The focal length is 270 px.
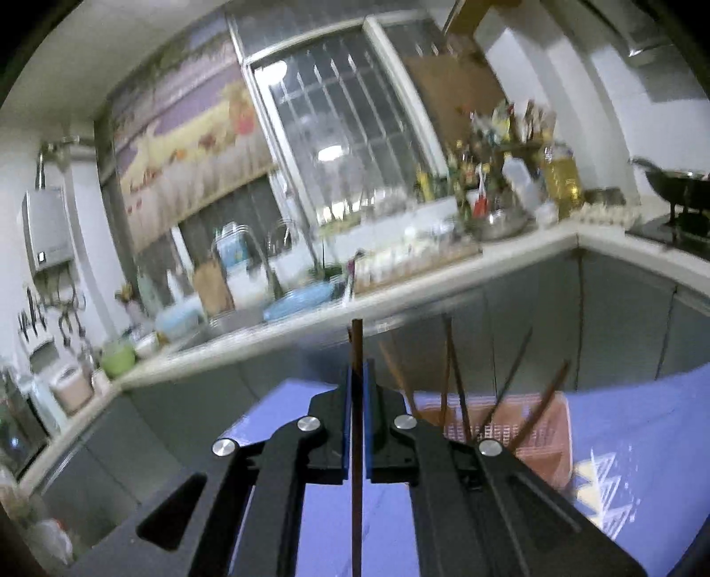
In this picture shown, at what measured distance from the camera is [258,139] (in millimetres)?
1089

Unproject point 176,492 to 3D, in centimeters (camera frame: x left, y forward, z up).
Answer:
(4.2, 4.1, -4.3)

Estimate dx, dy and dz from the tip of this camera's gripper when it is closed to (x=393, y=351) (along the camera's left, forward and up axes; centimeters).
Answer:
(-9.7, 60.8, -9.4)

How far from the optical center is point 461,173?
3.527ft

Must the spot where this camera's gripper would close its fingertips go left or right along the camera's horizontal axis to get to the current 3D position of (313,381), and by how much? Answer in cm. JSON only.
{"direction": "left", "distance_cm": 13.4}

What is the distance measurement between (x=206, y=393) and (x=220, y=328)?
303mm

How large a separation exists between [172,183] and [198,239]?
36.9cm

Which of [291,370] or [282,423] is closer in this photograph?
[282,423]

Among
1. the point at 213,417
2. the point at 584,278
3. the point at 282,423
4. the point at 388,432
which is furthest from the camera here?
the point at 213,417

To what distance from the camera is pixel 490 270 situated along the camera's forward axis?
25.65 inches

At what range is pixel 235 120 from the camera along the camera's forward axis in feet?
3.43

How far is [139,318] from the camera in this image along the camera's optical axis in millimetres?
1323

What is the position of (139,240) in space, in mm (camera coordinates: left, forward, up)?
(1321, 1232, 386)

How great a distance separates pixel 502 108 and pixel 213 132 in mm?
1373

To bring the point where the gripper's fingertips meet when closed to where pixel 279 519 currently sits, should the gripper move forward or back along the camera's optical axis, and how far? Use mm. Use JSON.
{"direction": "back", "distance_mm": 89}

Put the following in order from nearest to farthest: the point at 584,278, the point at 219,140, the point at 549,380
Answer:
the point at 584,278, the point at 549,380, the point at 219,140

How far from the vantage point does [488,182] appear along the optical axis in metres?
0.92

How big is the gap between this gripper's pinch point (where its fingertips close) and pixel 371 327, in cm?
59.2

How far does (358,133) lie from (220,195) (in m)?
0.77

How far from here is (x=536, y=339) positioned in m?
0.72

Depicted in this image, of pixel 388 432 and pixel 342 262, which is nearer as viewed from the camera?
pixel 388 432

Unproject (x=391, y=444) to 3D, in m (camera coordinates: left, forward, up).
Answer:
(-0.009, 0.069, -0.039)

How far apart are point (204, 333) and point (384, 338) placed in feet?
2.67

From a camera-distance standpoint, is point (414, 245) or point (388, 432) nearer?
point (388, 432)

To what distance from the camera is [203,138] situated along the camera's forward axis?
3.491ft

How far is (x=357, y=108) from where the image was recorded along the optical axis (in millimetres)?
1168

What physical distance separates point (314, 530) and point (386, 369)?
20.61 inches
